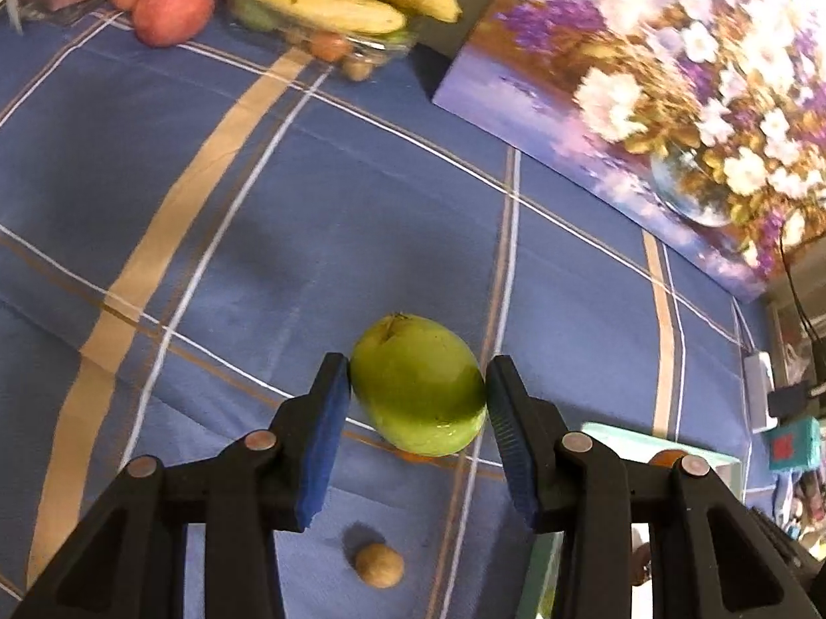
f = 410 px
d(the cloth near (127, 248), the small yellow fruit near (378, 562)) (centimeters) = 22.7
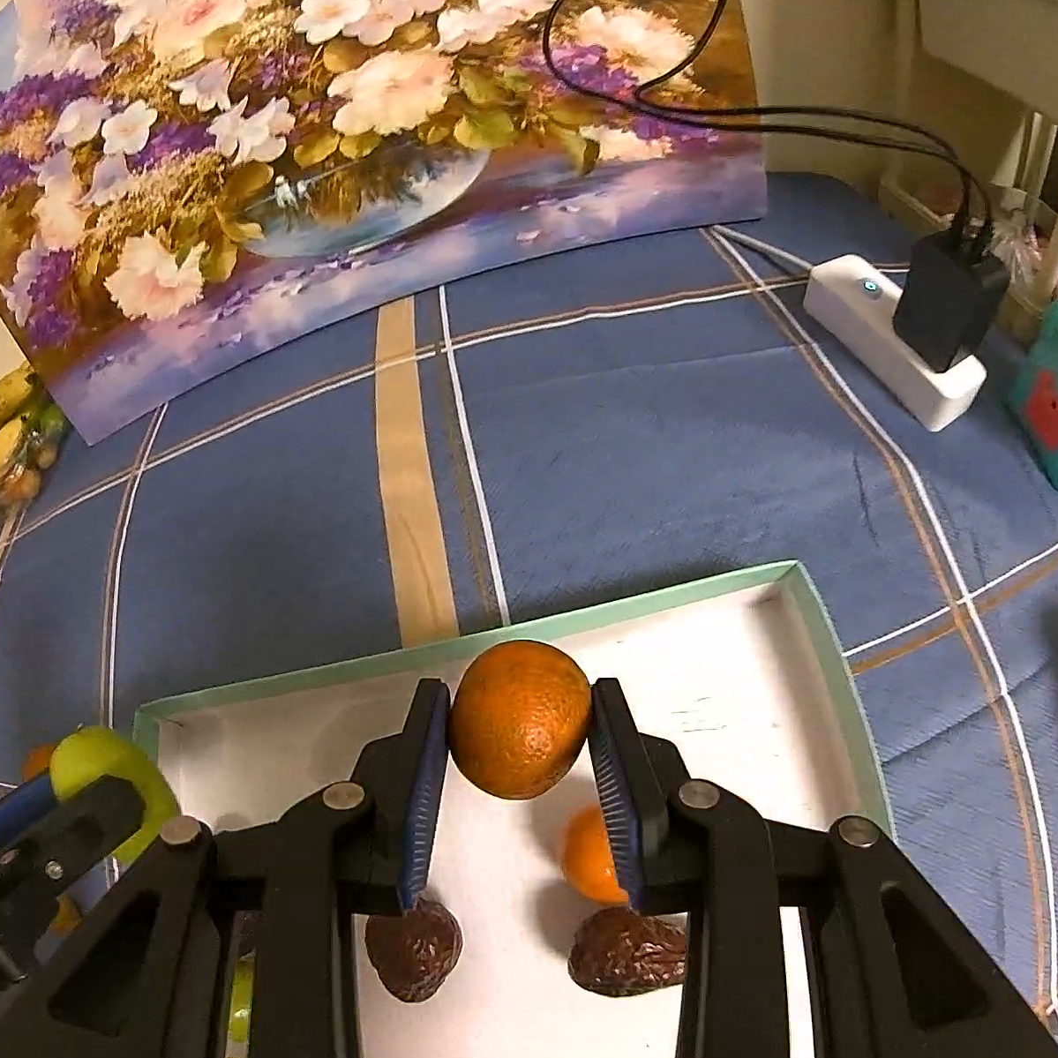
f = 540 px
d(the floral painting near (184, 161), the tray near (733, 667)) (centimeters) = 41.2
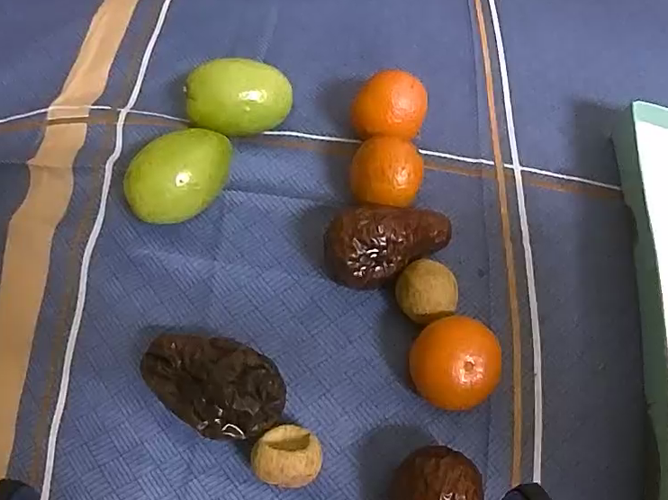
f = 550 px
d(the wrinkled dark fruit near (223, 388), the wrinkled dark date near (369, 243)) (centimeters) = 7.8
